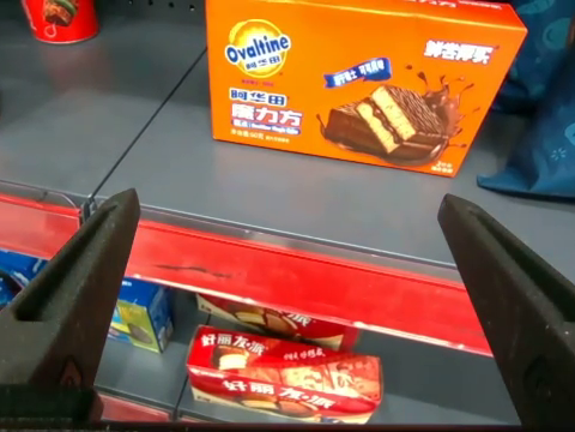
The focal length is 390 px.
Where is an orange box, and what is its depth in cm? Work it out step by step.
Position in the image: (363, 83)
Edge pixels: (210, 88), (498, 88)
Span in pixels = 498 - 210 = 288 px
Real span ≈ 17.9 cm
Depth = focal length · real span / span in pixels = 390 · 17.9 / 288 = 24.2 cm
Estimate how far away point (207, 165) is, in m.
0.280
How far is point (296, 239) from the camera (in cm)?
23.4
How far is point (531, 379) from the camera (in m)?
0.080
